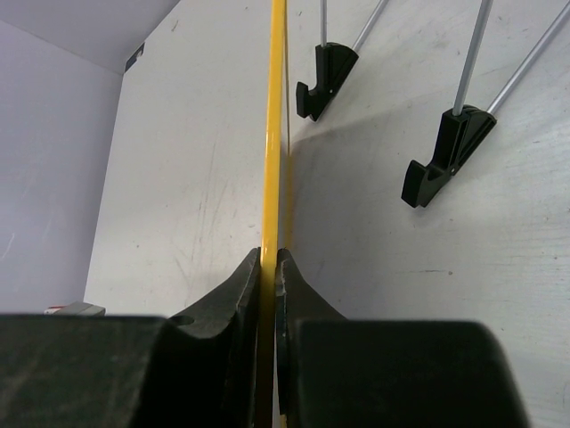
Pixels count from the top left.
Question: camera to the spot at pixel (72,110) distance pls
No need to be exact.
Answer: That's 32 inches.

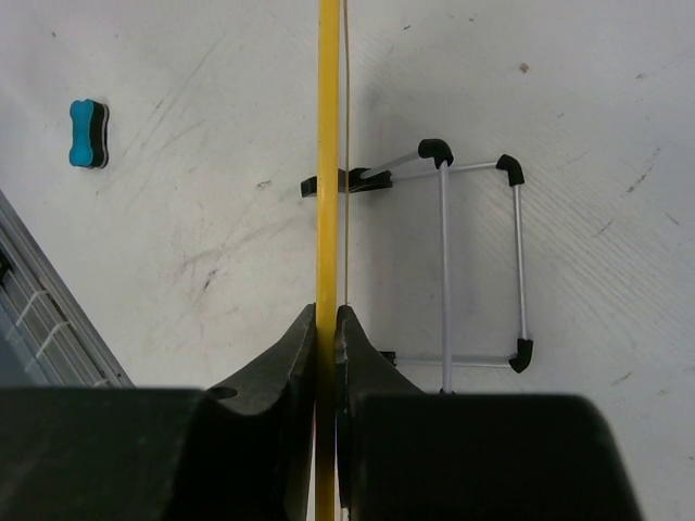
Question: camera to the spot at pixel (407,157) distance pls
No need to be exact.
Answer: That's 13 inches.

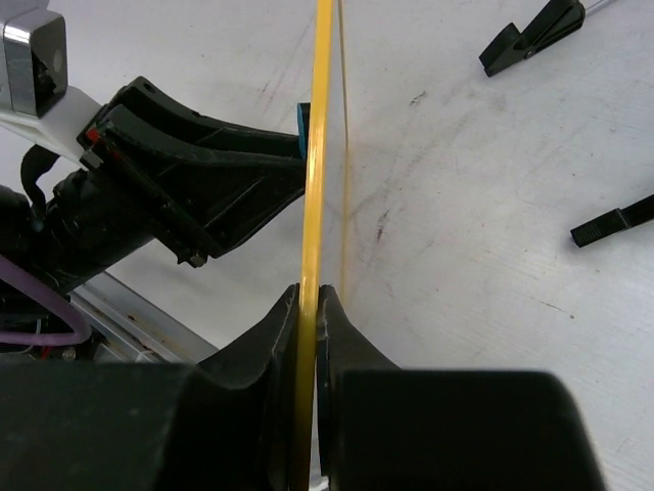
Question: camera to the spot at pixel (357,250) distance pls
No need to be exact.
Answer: That's 13 inches.

